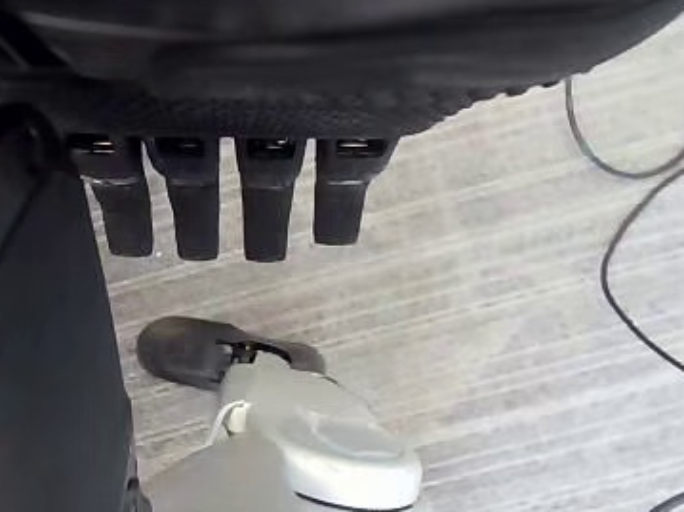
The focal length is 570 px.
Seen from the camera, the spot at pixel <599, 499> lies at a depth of twenty-five inches.
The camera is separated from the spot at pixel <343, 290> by twenty-three inches.
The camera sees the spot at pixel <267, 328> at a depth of twenty-three inches.
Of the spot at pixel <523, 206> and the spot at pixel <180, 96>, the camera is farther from the spot at pixel <523, 206>.
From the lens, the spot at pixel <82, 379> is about three inches away.
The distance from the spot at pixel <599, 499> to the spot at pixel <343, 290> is thirteen inches.
